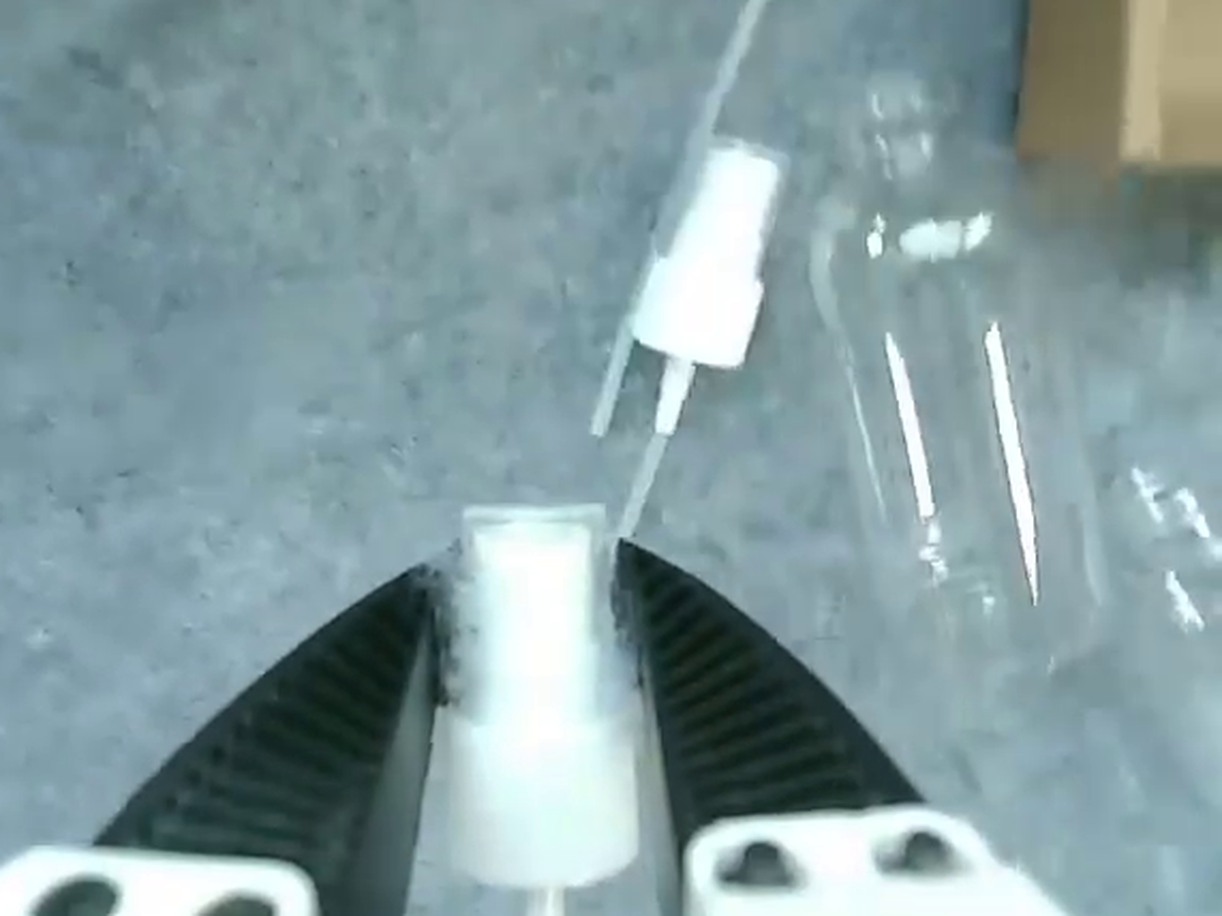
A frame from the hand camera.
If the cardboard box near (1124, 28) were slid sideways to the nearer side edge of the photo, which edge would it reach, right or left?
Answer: right
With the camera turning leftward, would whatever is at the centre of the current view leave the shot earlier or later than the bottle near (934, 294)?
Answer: later
